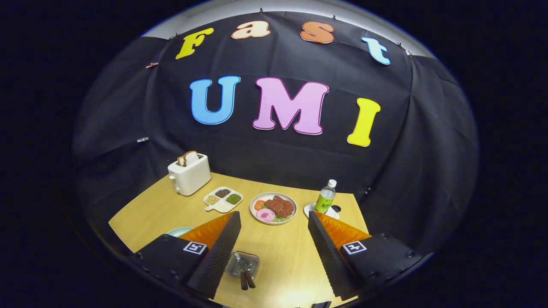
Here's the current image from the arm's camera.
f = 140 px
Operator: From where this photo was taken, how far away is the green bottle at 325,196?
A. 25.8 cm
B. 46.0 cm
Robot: B
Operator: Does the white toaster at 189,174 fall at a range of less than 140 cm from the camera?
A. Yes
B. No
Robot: A
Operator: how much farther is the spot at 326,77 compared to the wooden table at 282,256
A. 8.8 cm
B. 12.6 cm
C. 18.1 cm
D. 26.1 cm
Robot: C
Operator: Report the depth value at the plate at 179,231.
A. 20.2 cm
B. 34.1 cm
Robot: B
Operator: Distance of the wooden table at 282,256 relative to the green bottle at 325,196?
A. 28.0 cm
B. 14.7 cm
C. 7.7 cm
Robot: A
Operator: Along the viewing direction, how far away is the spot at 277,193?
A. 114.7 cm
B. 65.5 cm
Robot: B
